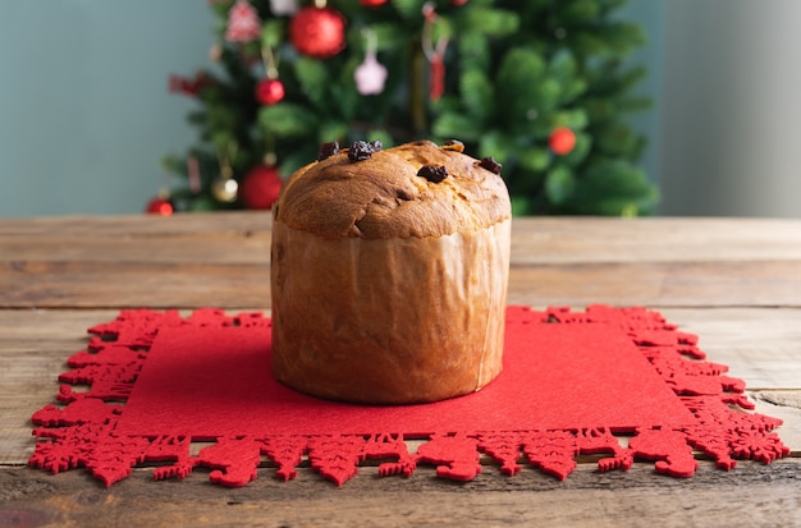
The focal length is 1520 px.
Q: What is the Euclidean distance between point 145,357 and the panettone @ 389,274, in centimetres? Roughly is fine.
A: 19 cm
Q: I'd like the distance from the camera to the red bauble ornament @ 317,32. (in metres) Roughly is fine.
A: 1.69 m
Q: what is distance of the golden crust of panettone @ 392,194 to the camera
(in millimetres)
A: 916 mm
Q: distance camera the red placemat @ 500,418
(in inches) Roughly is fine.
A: 35 in
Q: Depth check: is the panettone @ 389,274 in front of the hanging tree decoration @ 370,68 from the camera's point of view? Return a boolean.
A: True
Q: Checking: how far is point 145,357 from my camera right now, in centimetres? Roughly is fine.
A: 100 cm
